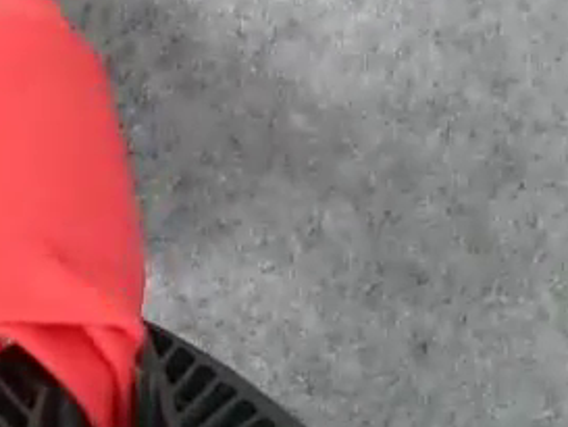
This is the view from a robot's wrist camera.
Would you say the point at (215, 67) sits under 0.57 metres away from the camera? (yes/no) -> yes
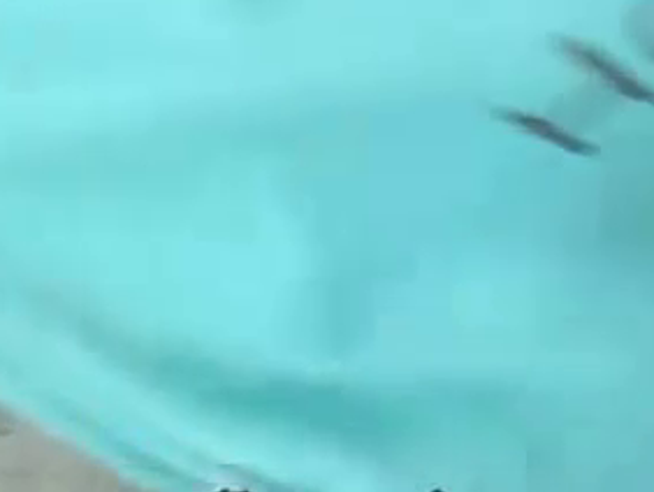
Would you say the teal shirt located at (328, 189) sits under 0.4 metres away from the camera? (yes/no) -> yes
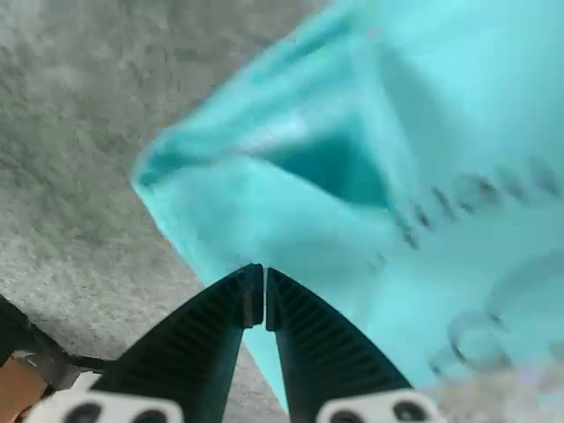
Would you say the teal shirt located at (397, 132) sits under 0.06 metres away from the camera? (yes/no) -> no
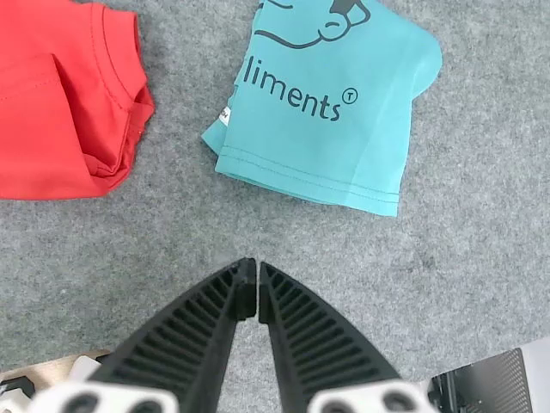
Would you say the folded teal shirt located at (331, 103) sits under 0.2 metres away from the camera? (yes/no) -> no
